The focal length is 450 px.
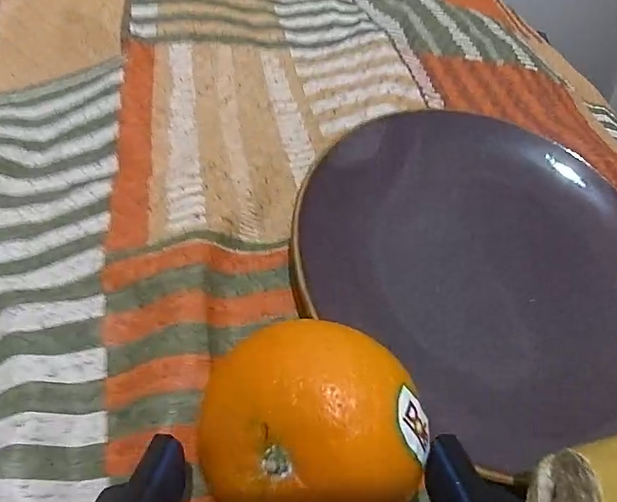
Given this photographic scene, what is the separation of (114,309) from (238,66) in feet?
0.673

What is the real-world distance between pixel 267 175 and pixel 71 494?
0.171m

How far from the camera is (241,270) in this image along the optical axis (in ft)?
0.585

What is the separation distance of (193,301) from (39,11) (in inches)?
12.38

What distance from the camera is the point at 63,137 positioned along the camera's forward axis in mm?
241

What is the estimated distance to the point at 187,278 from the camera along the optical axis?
0.166 meters

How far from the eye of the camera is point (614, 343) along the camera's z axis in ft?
0.558

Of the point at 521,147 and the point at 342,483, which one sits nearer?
the point at 342,483

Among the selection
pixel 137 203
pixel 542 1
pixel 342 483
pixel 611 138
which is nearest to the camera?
pixel 342 483

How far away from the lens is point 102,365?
0.490 feet

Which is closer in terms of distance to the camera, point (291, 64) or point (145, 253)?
point (145, 253)

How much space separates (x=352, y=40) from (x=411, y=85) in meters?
0.072

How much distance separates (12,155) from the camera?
8.88 inches

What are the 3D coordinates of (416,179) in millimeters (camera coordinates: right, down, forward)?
(50, -34, 207)

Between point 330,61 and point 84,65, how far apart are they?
0.176 metres

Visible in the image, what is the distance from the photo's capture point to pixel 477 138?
0.746 ft

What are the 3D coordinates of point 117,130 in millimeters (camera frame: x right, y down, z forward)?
(-110, -73, 242)

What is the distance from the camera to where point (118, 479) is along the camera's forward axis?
123 mm

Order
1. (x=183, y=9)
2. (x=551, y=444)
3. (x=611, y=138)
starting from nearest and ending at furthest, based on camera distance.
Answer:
1. (x=551, y=444)
2. (x=183, y=9)
3. (x=611, y=138)

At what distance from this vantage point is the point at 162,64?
282 millimetres

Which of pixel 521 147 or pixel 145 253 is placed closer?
pixel 145 253

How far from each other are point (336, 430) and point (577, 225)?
19.4 centimetres

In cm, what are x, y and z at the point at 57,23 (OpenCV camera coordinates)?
(-19.4, -19.0, 28.7)
